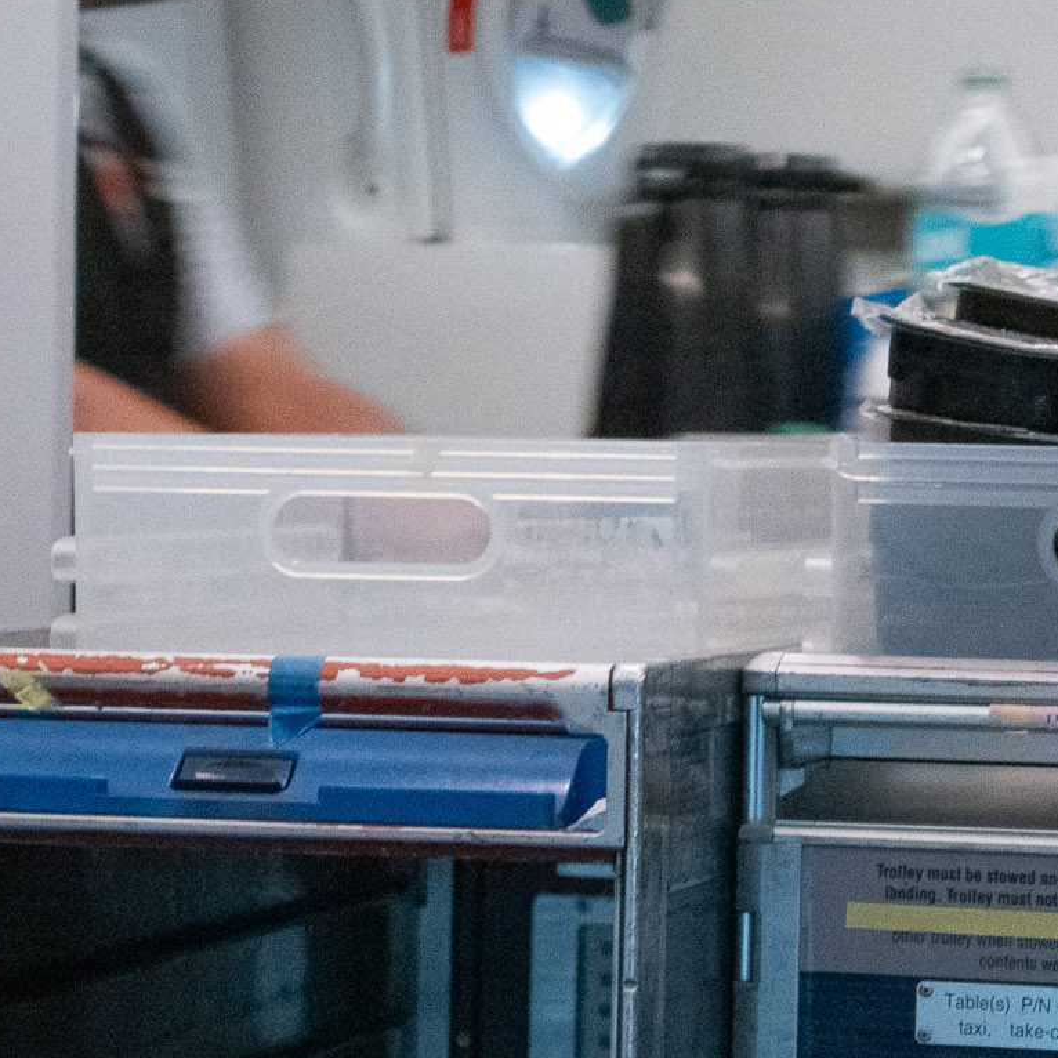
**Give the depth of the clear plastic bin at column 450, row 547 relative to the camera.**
155 cm

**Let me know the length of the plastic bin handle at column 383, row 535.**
9 cm

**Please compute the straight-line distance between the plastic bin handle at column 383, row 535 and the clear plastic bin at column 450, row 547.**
3 cm

